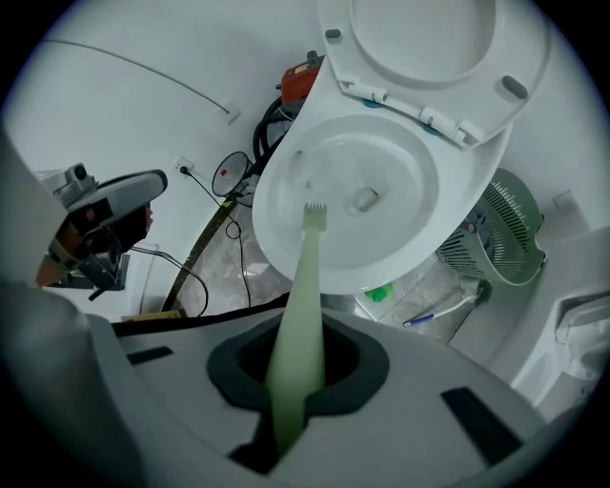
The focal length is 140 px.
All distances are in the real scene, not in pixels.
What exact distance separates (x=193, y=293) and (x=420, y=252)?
138.9 centimetres

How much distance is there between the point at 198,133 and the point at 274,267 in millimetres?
714

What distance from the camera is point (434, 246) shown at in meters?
0.176

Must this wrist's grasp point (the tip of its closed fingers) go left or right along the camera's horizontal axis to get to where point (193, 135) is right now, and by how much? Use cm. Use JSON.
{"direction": "left", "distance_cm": 49.2}

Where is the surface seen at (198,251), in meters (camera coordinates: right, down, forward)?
(-0.784, 0.085, 0.929)

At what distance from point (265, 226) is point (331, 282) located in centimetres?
16.8

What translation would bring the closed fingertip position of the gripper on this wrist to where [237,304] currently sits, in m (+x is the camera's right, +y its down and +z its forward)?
(-0.403, 0.344, 0.689)

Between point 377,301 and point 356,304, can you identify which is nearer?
point 377,301

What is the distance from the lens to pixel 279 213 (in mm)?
339

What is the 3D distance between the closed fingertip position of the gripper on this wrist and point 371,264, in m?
0.150

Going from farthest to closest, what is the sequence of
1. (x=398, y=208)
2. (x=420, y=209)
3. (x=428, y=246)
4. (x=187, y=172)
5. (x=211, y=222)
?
(x=211, y=222)
(x=187, y=172)
(x=398, y=208)
(x=420, y=209)
(x=428, y=246)

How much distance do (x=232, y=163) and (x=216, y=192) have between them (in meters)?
0.166

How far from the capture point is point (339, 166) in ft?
1.267

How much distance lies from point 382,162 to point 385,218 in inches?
5.84

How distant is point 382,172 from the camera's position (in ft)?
1.142

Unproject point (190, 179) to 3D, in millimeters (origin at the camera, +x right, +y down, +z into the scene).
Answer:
(-589, -309, 598)

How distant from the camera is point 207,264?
0.926m

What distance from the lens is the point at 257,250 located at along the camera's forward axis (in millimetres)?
799

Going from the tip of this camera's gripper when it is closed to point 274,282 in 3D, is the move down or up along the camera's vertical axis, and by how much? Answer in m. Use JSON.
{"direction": "down", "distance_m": 0.174}

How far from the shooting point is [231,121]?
0.532 m

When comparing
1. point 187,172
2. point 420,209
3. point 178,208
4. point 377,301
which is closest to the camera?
point 420,209

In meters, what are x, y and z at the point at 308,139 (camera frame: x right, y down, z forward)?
(0.008, -0.244, 0.311)

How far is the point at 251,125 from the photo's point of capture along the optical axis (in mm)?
605

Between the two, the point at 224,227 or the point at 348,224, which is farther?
the point at 224,227

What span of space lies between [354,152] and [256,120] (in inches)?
23.36

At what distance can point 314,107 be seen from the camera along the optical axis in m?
0.280

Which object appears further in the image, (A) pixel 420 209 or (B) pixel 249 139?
(B) pixel 249 139
